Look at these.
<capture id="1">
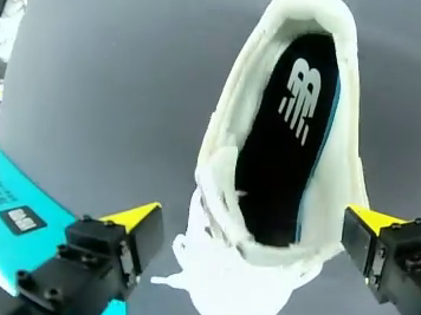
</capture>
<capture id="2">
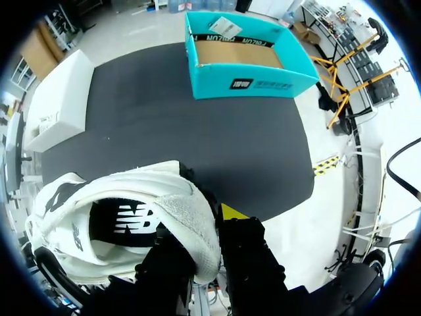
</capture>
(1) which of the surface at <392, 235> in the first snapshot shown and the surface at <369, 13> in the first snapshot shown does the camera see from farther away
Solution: The surface at <369, 13> in the first snapshot shown lies farther out.
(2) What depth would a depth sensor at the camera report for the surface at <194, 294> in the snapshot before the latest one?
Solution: Approximately 7.8 in.
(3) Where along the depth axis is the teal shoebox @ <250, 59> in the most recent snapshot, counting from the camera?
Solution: Maybe 17.2 in.
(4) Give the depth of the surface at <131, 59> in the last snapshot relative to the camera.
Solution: It's 14.9 in away.
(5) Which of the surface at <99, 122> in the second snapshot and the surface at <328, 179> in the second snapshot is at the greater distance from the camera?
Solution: My answer is the surface at <328, 179> in the second snapshot.
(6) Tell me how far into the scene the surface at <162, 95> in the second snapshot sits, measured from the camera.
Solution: The depth is 15.0 in.
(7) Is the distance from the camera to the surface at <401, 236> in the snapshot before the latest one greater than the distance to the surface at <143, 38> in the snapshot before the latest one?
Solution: no
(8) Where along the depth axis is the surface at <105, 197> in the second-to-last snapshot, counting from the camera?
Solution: It's 11.1 in away.
